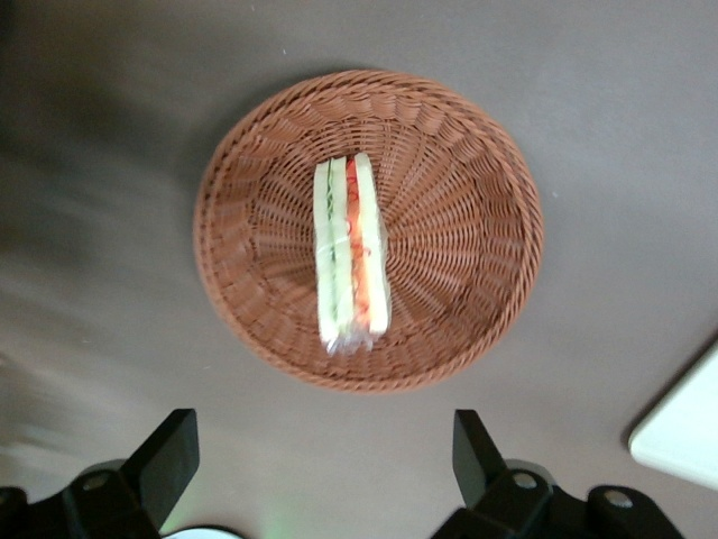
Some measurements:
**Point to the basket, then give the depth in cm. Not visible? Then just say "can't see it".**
(470, 291), 42.6 cm

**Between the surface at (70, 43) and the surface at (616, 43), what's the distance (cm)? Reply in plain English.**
Roughly 43.8 cm in a straight line.

